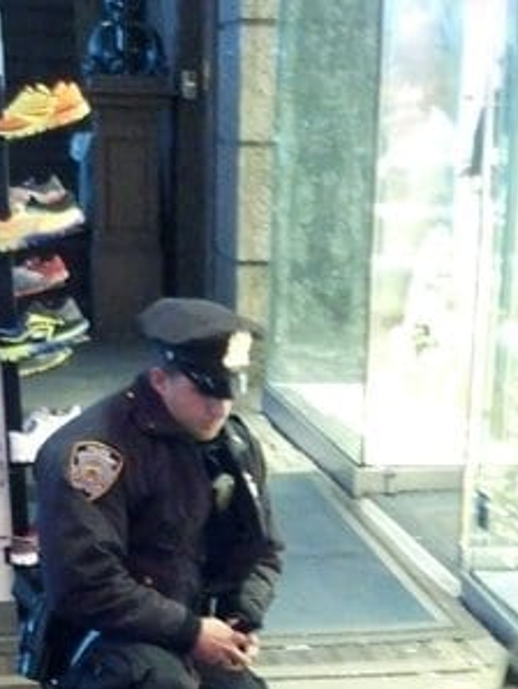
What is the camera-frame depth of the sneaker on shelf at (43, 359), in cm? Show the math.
Edge pixels: (18, 369), (74, 352)
Actual size parallel to the image plane ~ 17.0 cm
Size in the image = sqrt((74 - 18)**2 + (369 - 352)**2) = 59 px
Focal length ~ 1800 px
Distance from the camera = focal length * actual size / size in the image = 1800 * 17.0 / 59 = 518.6 cm
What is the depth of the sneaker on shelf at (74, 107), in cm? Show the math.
Edge pixels: (70, 81), (70, 126)
Actual size parallel to the image plane ~ 12.6 cm
Size in the image = 126 - 81 = 45 px
Distance from the camera = focal length * actual size / size in the image = 1800 * 12.6 / 45 = 504.0 cm
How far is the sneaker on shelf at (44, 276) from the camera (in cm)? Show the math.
Edge pixels: (12, 285), (68, 269)
Actual size parallel to the image plane ~ 17.1 cm
Size in the image = sqrt((68 - 12)**2 + (285 - 269)**2) = 58 px
Distance from the camera = focal length * actual size / size in the image = 1800 * 17.1 / 58 = 530.7 cm
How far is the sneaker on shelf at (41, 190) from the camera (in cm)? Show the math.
Edge pixels: (10, 200), (70, 192)
Actual size parallel to the image plane ~ 17.6 cm
Size in the image = sqrt((70 - 10)**2 + (200 - 192)**2) = 61 px
Distance from the camera = focal length * actual size / size in the image = 1800 * 17.6 / 61 = 519.3 cm
